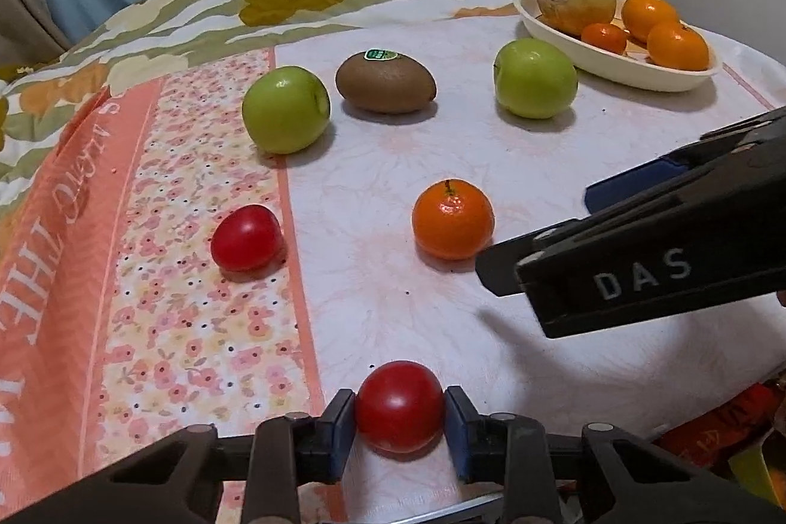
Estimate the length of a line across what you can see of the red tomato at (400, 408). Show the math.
True span ≈ 3.2 cm
Opposite edges: (400, 360), (400, 455)
Span in pixels = 455 − 360 = 95 px
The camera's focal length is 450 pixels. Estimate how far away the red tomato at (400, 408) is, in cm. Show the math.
Distance from the camera = focal length × true span ÷ span in pixels = 450 × 3.2 ÷ 95 = 15.2 cm
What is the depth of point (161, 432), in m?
0.166
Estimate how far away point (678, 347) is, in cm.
17.5
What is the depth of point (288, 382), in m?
0.178
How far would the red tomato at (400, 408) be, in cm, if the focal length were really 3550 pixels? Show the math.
Distance from the camera = focal length × true span ÷ span in pixels = 3550 × 3.2 ÷ 95 = 119.6 cm
